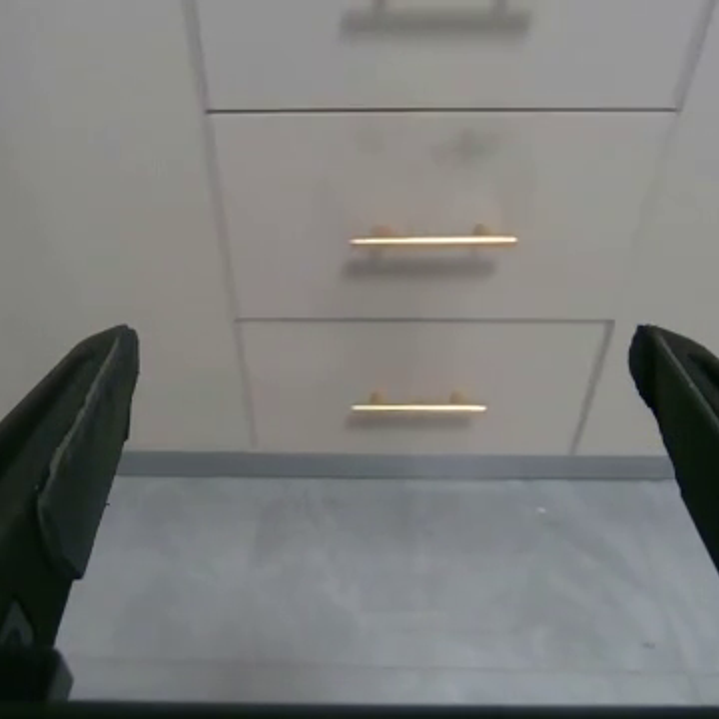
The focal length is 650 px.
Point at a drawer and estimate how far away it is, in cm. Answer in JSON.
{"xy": [518, 366], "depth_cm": 77.2}
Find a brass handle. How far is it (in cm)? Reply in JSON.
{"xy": [380, 238], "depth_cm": 65.3}
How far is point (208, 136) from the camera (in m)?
0.583
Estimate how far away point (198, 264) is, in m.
0.678
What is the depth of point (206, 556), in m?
0.805
